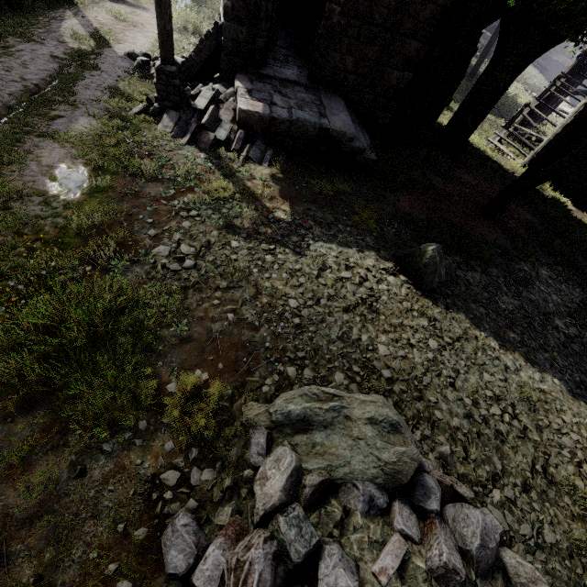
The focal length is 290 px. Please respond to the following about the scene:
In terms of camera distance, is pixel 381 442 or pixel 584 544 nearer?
pixel 381 442

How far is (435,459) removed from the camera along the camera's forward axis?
14.4 feet

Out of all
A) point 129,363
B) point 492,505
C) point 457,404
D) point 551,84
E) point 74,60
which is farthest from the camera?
point 551,84

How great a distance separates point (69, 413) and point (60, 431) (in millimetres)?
204

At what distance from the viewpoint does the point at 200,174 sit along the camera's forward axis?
22.9ft

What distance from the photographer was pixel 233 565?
262cm

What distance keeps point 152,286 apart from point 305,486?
368 cm

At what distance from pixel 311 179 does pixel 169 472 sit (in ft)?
23.6

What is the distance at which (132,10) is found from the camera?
12.3 meters

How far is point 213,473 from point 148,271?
3.33 meters

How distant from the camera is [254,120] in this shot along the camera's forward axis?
7988 mm

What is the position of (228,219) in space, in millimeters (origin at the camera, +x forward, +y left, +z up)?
(6363, 1402, 1601)

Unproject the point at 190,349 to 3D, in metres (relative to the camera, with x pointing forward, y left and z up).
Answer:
(4.36, 1.53, -0.84)

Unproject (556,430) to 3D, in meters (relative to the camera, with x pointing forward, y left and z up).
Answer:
(5.49, -4.92, -2.57)

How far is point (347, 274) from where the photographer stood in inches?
247

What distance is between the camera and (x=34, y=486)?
3029mm

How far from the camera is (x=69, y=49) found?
8.88 m

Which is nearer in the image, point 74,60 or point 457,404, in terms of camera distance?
point 457,404

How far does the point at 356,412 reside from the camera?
3590 millimetres

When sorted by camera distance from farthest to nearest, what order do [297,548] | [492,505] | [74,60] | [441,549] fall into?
[74,60]
[492,505]
[441,549]
[297,548]

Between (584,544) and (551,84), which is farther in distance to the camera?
(551,84)

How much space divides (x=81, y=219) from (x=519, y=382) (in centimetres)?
898

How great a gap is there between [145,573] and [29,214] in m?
5.51
